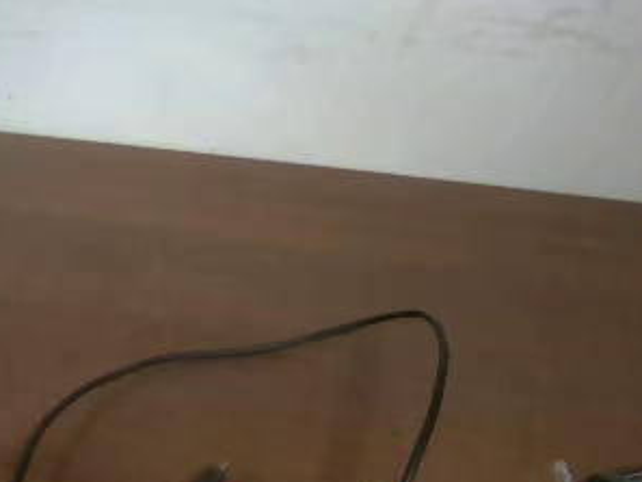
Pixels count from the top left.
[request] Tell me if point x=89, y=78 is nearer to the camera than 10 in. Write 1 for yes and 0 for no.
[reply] 0
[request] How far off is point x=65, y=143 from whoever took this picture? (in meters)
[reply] About 0.630 m
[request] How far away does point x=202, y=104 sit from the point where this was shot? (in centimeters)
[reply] About 61.8 cm
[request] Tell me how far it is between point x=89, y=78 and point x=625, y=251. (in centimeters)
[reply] About 46.4 cm
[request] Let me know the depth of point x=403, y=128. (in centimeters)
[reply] About 61.6 cm
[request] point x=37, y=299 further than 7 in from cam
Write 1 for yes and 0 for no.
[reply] 1
